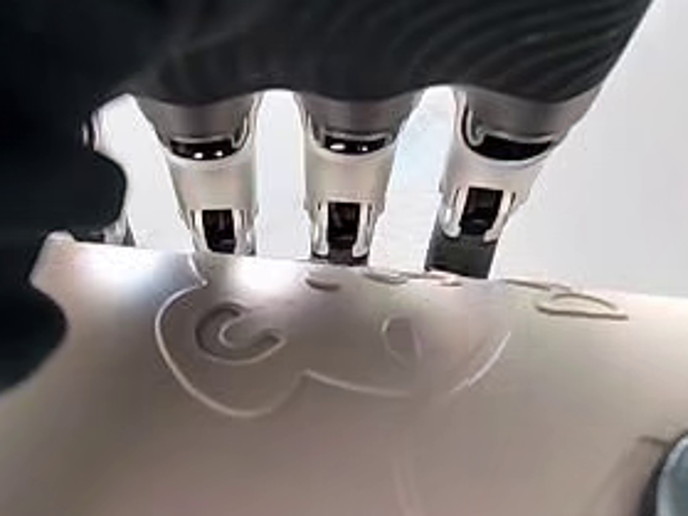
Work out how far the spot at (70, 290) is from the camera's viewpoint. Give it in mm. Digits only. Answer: 93
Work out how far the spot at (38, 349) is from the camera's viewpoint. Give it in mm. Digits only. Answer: 60
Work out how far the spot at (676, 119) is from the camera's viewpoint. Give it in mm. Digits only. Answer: 701
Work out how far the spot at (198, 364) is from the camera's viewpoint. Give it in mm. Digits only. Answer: 84
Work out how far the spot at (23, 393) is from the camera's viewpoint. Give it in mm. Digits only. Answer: 83
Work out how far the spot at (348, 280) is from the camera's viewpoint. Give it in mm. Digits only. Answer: 96
